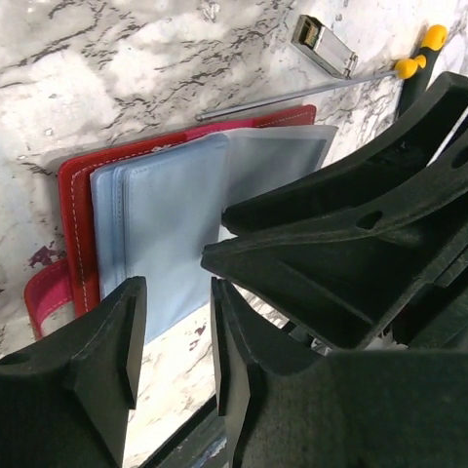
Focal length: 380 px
**To line the thin metal rod @ 311,91 up vertically with the pink strap @ 50,292 in the picture, must the thin metal rod @ 311,91 slide to the right?**
no

**To crop the thin metal rod @ 311,91 out of this picture while leaving the pink strap @ 50,292 in, which edge, left or right, should the crop come from?**
right

**If I tell someone to run a cable straight from the camera to one object, which needs less cable, the pink strap @ 50,292 or the thin metal rod @ 311,91?**
the pink strap

**Which way, right or left, should you tell someone standing behind the camera and facing the same way to turn so the small metal clip @ 324,44 is straight ahead?**
right

**If the camera panned left, would the small metal clip @ 324,44's distance from the centre of the view grow?**
yes

